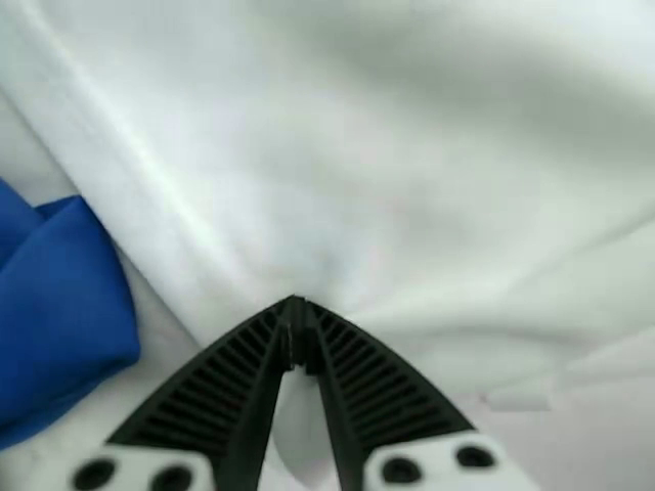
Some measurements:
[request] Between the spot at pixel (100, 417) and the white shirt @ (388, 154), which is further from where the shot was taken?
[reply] the spot at pixel (100, 417)
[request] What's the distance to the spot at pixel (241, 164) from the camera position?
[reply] 0.114 m
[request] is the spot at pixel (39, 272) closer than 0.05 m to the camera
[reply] no
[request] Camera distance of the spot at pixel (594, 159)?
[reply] 0.105 m
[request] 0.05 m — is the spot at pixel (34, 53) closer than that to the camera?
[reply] no
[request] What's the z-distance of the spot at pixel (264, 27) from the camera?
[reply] 0.100 m
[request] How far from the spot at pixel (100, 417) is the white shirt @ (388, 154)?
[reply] 0.112 m
